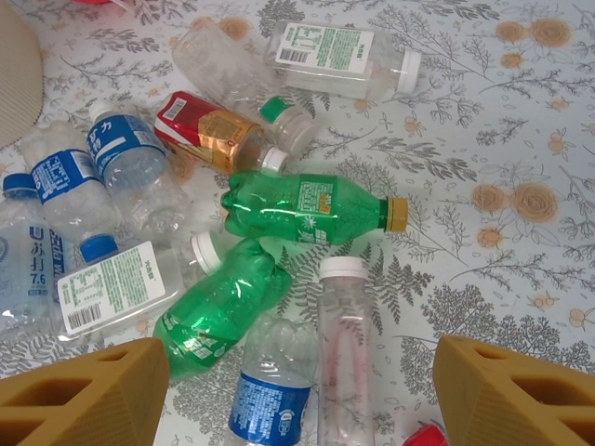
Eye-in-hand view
| the white cap seen at (336, 267) from gripper fingertips | 19.9 cm |
| depth to the green-and-white label seen at (123, 282) | 32.1 cm |
| fingertip plane to the gold cap seen at (397, 216) | 20.8 cm |
| the green-and-white label seen at (123, 282) left or right of hand | Left |
| L/R of the gold cap seen at (397, 216) w.r.t. gripper | Right |
